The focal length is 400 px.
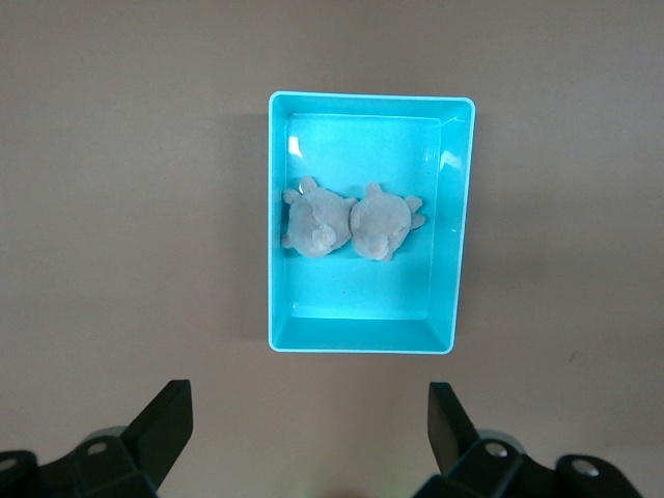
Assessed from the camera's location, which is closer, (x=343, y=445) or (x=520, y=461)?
(x=520, y=461)

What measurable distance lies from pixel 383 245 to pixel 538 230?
26.5cm

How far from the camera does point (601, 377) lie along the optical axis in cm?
65.6

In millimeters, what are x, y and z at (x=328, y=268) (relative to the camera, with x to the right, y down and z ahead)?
(-10, 22, 606)

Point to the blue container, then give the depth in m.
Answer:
(461,218), 0.502 m

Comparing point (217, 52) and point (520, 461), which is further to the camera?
point (217, 52)

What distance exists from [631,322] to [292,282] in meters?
0.545

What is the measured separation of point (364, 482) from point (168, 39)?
2.446 feet

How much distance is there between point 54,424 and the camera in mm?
641

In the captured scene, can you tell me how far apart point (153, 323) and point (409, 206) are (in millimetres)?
422

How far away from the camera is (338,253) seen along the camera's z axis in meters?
0.602

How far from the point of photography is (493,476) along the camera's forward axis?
0.316 ft

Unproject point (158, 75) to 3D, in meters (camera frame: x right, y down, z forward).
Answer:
(-0.241, -0.242, 0.542)

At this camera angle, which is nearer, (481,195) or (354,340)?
(354,340)

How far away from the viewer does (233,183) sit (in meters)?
0.575

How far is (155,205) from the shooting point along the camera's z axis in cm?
57.8

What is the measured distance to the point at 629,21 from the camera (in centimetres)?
54.8

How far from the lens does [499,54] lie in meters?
0.552
